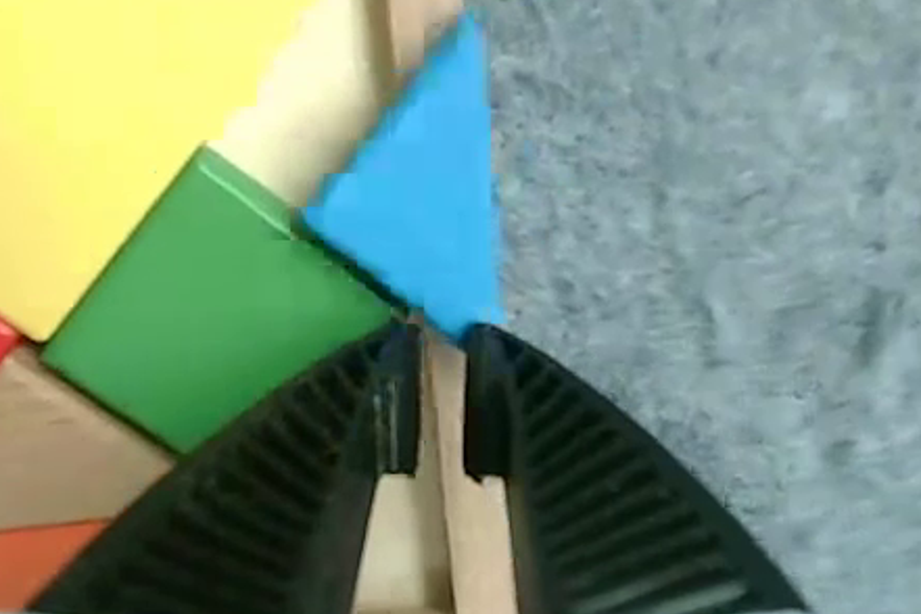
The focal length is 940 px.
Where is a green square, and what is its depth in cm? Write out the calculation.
Pixel: (209, 301)
Edges: (141, 429), (296, 232)
Size in pixels = sqrt((296 - 141)^2 + (429 - 232)^2) = 251 px
Physical size: about 3.5 cm
Distance = focal length * physical size / size in pixels = 940 * 3.5 / 251 = 13.1 cm
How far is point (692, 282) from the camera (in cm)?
14.2
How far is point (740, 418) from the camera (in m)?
0.147
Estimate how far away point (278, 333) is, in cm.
12.8
